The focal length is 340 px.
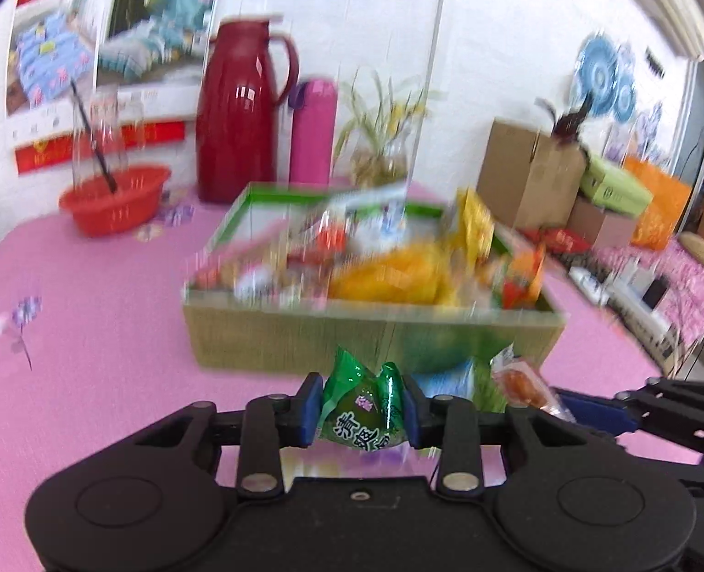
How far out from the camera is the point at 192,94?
0.457 metres

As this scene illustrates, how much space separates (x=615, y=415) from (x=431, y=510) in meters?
0.154

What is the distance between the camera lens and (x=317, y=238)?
0.930ft

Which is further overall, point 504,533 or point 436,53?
point 436,53

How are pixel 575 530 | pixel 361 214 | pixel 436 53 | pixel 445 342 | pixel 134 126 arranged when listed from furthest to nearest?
pixel 436 53 → pixel 134 126 → pixel 361 214 → pixel 445 342 → pixel 575 530

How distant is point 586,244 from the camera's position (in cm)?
76.5

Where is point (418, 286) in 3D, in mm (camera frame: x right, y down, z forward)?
(47, 0, 242)

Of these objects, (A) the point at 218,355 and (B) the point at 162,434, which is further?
(A) the point at 218,355

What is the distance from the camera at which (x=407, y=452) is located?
0.202m

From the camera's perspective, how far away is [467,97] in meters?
0.672

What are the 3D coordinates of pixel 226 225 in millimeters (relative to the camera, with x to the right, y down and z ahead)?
(-113, -56, 293)

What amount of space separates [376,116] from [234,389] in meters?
0.586

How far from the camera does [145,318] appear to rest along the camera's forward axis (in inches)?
10.76

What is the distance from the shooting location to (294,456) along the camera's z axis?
19.2cm

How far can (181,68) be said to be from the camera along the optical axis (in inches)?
16.67

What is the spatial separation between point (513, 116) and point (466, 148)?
17.7 centimetres

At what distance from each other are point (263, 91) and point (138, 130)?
0.739 ft

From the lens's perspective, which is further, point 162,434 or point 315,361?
point 315,361

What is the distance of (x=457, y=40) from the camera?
578 mm

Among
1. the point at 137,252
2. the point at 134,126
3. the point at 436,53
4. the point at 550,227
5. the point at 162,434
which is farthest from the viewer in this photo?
the point at 550,227

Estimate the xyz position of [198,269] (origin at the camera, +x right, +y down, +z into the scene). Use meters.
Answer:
(-0.101, -0.012, 0.209)

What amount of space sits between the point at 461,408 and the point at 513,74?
2.920 ft

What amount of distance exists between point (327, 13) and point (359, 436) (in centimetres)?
66.0
